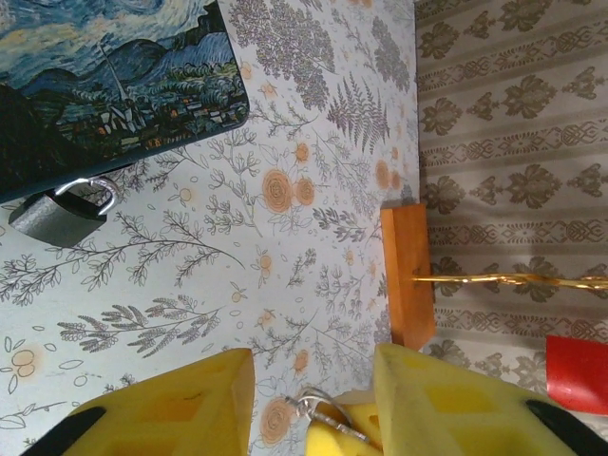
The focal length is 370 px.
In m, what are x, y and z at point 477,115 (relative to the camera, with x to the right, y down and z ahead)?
(0.287, -0.191, 0.620)

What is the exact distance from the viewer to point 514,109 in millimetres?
586

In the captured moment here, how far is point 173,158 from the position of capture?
0.254 m

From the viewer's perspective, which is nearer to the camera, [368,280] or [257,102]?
[257,102]

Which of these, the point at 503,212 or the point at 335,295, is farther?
the point at 503,212

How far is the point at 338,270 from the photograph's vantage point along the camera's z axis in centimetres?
41.2

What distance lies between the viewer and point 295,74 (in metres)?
0.367

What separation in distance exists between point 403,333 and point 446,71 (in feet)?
1.525

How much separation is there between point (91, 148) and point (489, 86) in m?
0.640

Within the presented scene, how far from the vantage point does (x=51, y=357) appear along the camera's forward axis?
0.631 feet

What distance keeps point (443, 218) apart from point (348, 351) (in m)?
0.336

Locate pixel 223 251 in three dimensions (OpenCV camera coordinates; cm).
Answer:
(-6.4, 1.7, 28.6)

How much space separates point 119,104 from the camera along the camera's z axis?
0.497ft

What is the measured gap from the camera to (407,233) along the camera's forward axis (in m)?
0.523

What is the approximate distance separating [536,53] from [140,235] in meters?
0.636

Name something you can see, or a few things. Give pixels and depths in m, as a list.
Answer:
- padlock (60, 214): 0.174 m
- blue painted tin (105, 85): 0.148 m

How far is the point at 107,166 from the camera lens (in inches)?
5.82

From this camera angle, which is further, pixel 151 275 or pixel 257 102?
pixel 257 102
